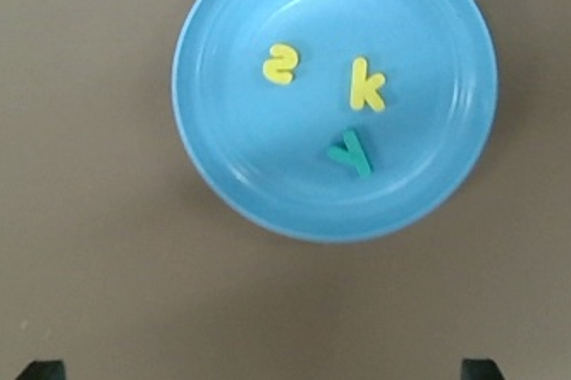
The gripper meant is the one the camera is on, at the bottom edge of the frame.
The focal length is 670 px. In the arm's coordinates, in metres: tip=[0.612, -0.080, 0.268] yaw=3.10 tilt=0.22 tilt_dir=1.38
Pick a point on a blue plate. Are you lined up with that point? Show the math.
Blue plate: at (331, 16)
Going straight down, the gripper lands at: (304, 89)
Gap right in the image: about 0.017 m
Gap up in the image: about 0.046 m
Image right, in the arm's axes = (cos(yaw), sin(yaw)) = (cos(3.10), sin(3.10)) = (-0.999, 0.042)
Image up, in the arm's axes = (-sin(yaw), cos(yaw)) = (-0.042, -0.999)
Move = gap right * image right + gap up * image up = 0.017 * (-0.999, 0.042) + 0.046 * (-0.042, -0.999) = (-0.019, -0.045) m
New position = tip + move = (0.612, -0.080) + (-0.019, -0.045) = (0.593, -0.125) m
Length of the move = sqrt((-0.019)^2 + (-0.045)^2) = 0.049 m
Lined up (within 0.02 m)? 0.049 >= 0.02, so no
